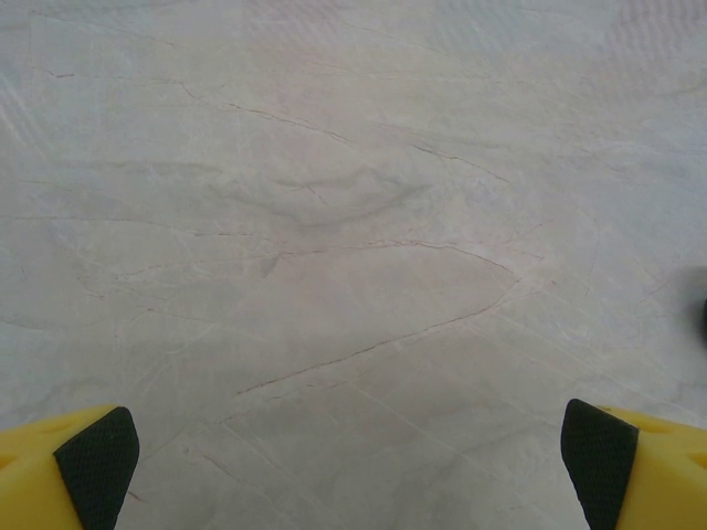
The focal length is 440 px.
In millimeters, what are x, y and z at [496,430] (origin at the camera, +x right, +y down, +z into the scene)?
(50, 54, 143)

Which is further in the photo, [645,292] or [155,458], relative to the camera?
[645,292]

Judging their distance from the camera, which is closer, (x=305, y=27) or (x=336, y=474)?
(x=336, y=474)

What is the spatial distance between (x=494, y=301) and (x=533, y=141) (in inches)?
4.35

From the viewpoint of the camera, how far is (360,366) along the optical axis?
0.15 metres

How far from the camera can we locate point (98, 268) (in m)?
0.17

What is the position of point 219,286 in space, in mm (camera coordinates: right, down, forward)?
(-50, 8, 168)

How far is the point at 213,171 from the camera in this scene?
20.5cm

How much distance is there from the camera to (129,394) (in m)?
0.14

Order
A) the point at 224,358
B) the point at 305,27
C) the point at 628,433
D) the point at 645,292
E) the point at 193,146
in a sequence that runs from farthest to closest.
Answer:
1. the point at 305,27
2. the point at 193,146
3. the point at 645,292
4. the point at 224,358
5. the point at 628,433

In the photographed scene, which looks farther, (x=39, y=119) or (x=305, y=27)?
(x=305, y=27)

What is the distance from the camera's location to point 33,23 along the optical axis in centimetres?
27.2

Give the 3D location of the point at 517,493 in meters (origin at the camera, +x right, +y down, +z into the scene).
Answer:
(0.052, 0.070, 0.132)

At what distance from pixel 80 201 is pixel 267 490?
14.7 cm

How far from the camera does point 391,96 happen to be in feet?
0.82

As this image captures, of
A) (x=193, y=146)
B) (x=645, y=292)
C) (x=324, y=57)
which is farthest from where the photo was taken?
(x=324, y=57)

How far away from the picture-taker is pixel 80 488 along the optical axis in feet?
0.26

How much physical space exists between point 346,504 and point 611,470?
7.6 cm

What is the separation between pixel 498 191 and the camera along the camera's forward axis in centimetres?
20.9

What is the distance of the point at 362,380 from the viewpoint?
0.15 metres

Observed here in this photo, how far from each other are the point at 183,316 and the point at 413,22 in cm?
26.3

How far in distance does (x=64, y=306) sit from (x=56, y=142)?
0.322ft

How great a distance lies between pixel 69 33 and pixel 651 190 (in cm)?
34.9
